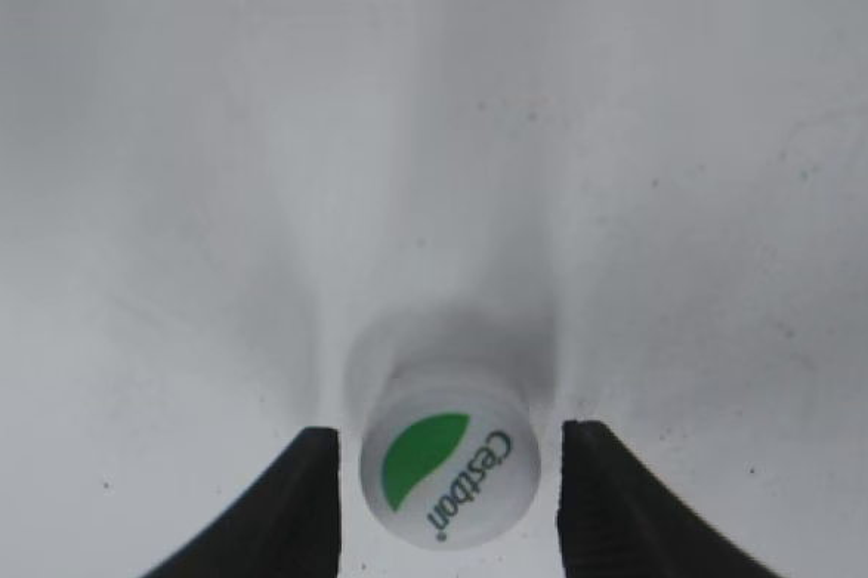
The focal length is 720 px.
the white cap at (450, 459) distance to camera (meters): 0.11
